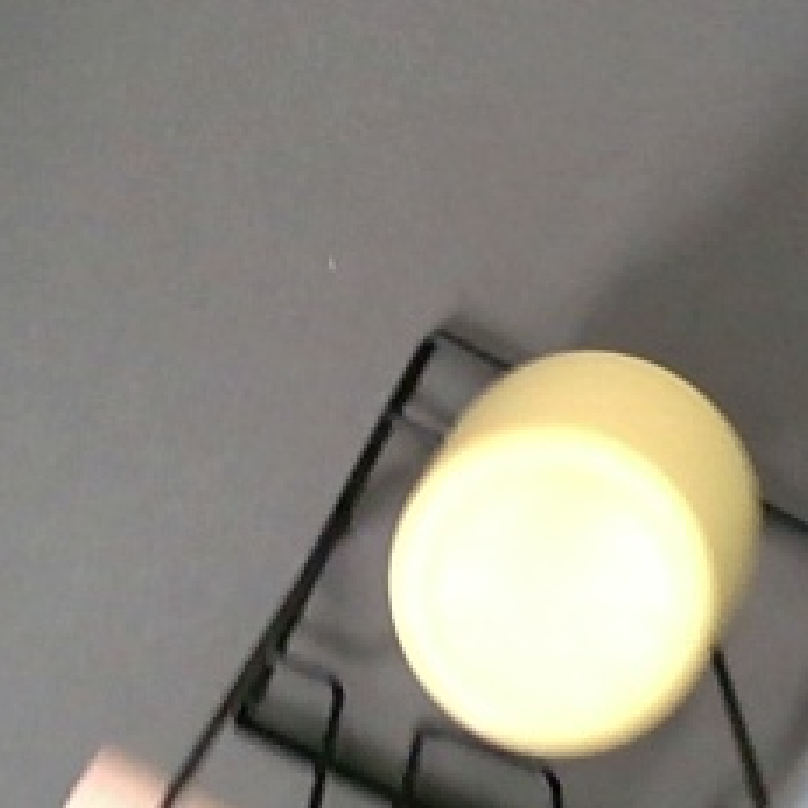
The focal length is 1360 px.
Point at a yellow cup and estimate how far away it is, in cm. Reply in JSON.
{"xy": [564, 554], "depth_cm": 22.6}
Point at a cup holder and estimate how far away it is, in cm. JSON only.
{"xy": [505, 778], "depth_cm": 40.4}
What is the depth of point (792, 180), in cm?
36.9
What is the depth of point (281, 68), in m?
0.36
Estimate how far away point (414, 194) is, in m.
0.37
